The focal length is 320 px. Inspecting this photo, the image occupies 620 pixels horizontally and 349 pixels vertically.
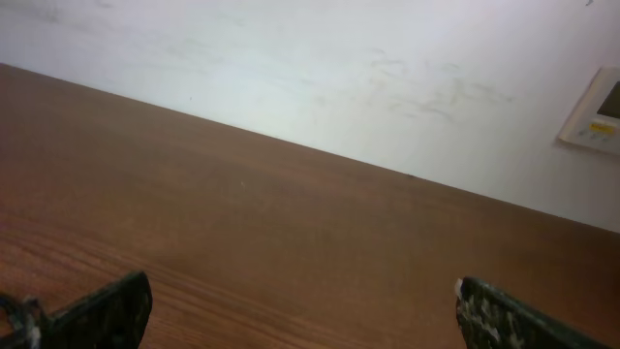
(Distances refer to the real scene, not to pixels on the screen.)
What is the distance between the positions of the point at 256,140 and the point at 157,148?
0.182 m

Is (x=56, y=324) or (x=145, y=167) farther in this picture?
(x=145, y=167)

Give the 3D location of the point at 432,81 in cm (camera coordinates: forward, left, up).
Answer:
(54.8, -21.9, 16.1)

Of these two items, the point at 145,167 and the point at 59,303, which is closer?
the point at 59,303

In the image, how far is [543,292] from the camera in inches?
15.60

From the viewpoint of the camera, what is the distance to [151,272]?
301mm

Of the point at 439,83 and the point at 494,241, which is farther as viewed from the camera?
the point at 439,83

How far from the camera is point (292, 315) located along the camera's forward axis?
0.292 meters

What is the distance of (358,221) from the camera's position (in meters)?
0.449

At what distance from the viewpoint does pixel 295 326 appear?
0.929 ft

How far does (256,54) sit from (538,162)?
0.555 m

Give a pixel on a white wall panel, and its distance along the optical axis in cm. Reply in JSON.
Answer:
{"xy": [592, 111], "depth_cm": 50.8}

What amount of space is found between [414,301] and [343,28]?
1.444 feet

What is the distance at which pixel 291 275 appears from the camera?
0.334 metres

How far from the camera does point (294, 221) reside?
0.418 metres

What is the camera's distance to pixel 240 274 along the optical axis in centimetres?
32.2

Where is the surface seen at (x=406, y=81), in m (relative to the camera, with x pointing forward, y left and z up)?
(0.556, -0.176, 0.163)

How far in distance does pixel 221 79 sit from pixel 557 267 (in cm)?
64.7
